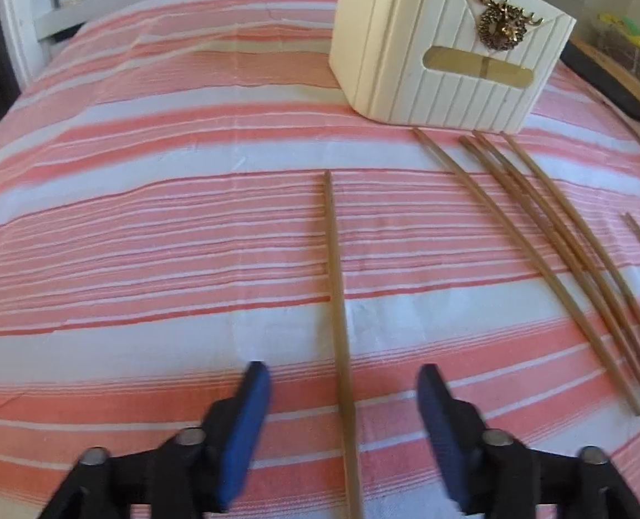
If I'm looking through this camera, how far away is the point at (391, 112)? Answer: 22 cm
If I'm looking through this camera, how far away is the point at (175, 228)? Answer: 16 cm
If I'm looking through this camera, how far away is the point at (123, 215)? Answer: 16 cm
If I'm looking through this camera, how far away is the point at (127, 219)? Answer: 16 cm
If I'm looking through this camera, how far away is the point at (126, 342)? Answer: 12 cm
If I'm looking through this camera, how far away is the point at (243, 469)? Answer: 8 cm
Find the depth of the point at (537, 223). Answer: 19 cm
